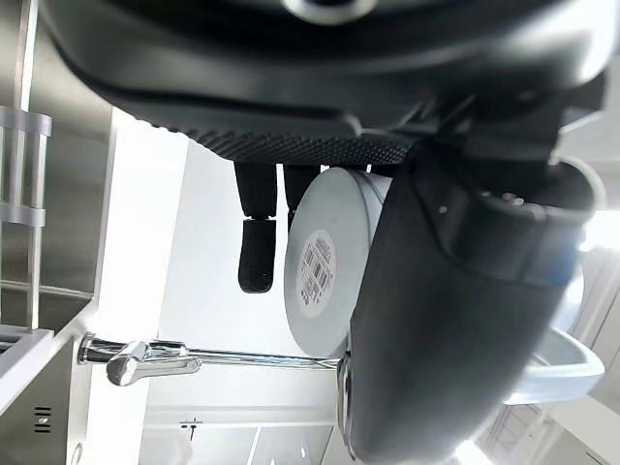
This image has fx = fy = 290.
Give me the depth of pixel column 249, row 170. 13.0 cm
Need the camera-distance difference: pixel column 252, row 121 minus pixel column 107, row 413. -55.9 cm
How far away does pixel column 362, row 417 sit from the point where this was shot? 6.7 cm
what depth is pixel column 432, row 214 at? 4.9 cm
